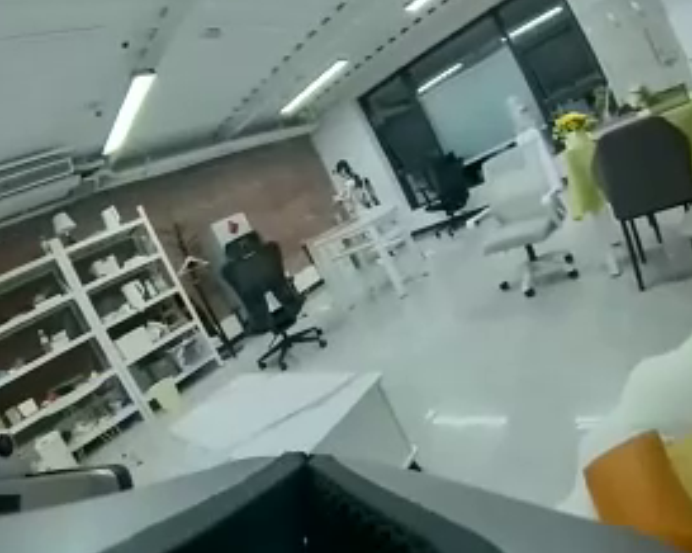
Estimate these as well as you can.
<question>Find the distance between point x=416, y=427 and the camera.</question>
<answer>1.64 metres.</answer>
<question>Estimate the distance between the camera and point x=188, y=138.</question>
<answer>4.63 metres.</answer>
<question>Tell me which of point x=444, y=62 and point x=234, y=364 sits nearer to the lens.</question>
<answer>Point x=234, y=364.</answer>
<question>Please report the distance between the lens and point x=249, y=95.</question>
<answer>4.59 metres.</answer>
